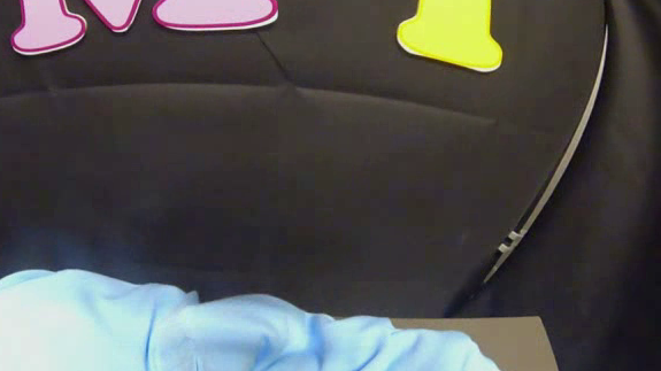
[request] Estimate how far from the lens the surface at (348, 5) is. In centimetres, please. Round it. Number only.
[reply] 40
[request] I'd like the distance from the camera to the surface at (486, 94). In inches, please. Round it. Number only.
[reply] 19
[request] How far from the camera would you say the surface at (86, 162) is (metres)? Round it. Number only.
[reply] 0.47
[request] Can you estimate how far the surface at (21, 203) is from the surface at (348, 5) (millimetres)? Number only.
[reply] 619
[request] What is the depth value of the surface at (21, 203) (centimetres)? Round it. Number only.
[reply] 48
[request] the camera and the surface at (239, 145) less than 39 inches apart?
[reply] Yes.
